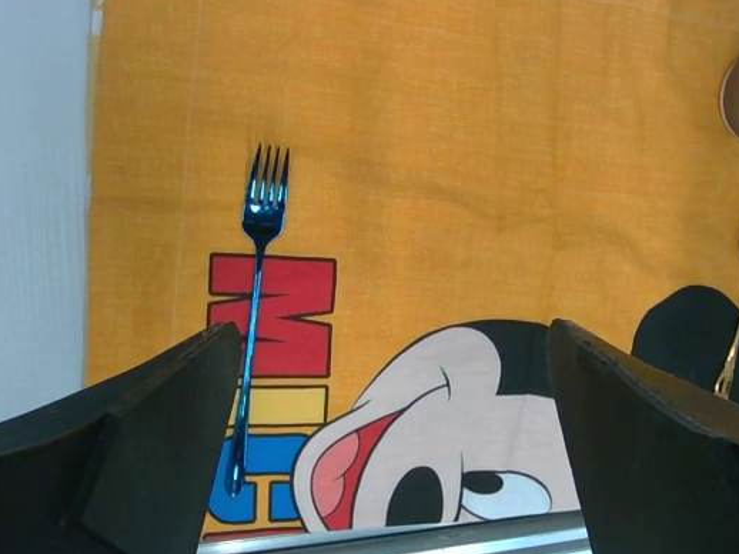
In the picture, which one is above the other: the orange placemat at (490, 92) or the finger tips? the orange placemat at (490, 92)
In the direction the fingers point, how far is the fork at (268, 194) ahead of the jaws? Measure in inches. around 6.2 in
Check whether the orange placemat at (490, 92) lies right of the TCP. yep
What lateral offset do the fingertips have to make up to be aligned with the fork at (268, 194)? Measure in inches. left 2.8 in
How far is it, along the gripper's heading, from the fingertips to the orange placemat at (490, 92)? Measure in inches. around 9.1 in
